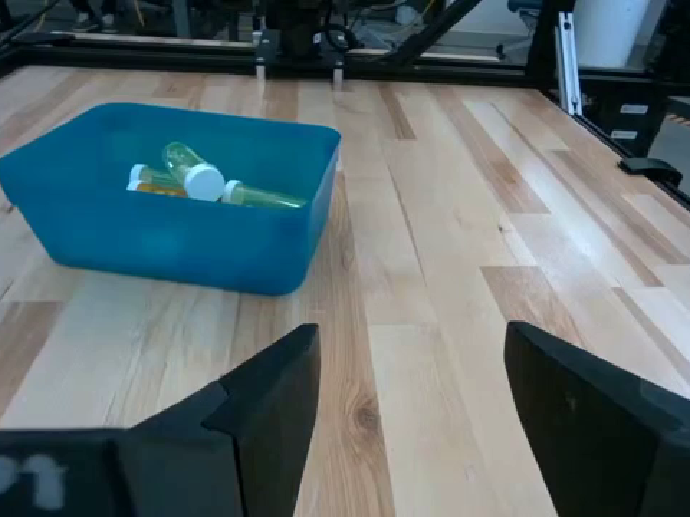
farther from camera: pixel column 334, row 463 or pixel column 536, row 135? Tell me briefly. Pixel column 536, row 135, it's more distant.
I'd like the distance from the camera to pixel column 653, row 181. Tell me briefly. About 0.468 metres from the camera.
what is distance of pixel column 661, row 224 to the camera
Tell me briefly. 0.395 metres.
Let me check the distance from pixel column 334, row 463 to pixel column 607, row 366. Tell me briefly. I get 0.158 metres.
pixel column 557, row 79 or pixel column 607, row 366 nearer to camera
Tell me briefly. Pixel column 607, row 366, by the look of it.
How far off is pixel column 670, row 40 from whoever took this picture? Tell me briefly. Around 0.723 metres.
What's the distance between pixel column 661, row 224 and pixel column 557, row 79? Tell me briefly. Best guess: 0.398 metres.
